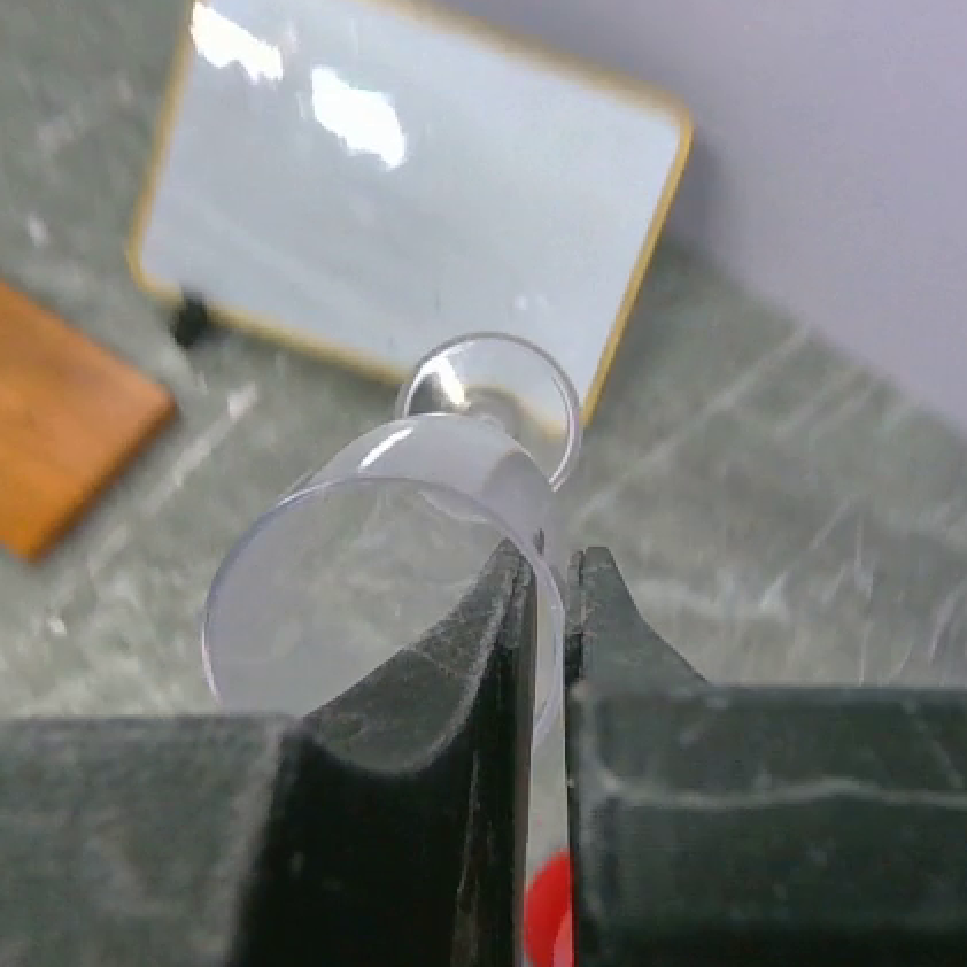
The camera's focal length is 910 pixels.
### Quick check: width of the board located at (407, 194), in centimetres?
29.8

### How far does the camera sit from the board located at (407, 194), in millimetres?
540

